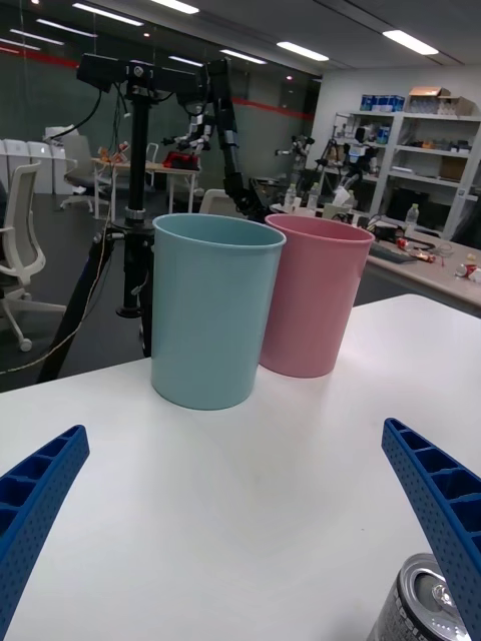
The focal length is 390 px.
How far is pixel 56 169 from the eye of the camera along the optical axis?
5579mm

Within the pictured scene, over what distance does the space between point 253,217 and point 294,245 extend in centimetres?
36.9

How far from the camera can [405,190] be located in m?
6.99

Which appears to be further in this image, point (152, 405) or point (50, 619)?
point (152, 405)

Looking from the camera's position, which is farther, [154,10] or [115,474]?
[154,10]

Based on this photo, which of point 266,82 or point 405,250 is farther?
point 266,82

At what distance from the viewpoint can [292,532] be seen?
36.8cm

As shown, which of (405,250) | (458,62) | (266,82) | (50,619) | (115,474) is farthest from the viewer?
(266,82)

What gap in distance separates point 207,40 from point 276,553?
26.709 feet

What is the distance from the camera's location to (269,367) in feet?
2.06

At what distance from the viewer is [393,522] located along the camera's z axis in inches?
15.50

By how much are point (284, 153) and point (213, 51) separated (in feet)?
7.00

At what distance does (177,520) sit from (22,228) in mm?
2111

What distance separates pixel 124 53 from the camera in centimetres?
633.1

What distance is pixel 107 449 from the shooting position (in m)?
0.43

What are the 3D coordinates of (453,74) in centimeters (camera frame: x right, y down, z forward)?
(341.5, -395.1, 619.3)

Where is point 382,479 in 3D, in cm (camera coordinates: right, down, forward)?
(16.4, 17.8, 44.5)

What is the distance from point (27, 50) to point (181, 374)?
23.749 ft

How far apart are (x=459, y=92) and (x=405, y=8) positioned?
7.096 ft

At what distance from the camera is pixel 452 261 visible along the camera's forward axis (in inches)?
78.69

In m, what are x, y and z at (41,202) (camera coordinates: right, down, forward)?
(-2.906, -1.776, 5.770)

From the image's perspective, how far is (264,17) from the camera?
5706mm

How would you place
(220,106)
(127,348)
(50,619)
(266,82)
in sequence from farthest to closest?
(266,82)
(127,348)
(220,106)
(50,619)
